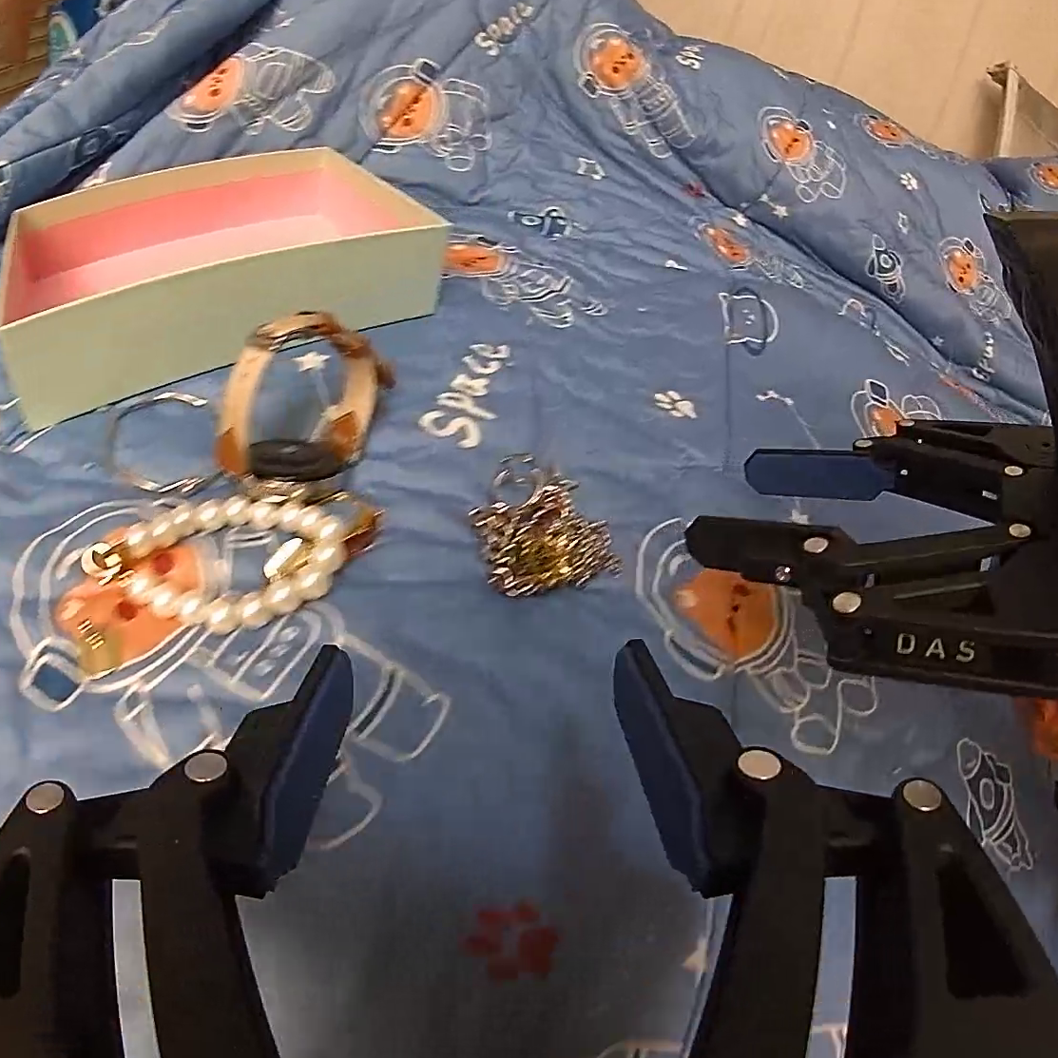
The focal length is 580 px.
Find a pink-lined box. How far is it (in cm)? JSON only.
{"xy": [94, 315], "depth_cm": 16.8}
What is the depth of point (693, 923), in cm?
11.4
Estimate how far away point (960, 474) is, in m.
0.146
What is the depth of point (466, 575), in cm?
18.1
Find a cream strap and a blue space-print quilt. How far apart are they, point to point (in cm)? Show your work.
Cream strap: pixel (332, 452), depth ≈ 20.0 cm
Blue space-print quilt: pixel (702, 259), depth ≈ 42.4 cm
Offset across the image ≈ 29.2 cm
Depth offset = 42.4 - 20.0 = 22.4 cm
Straight-line distance = √(offset across the image² + depth offset²) = √(29.2² + 22.4²) = 36.8 cm
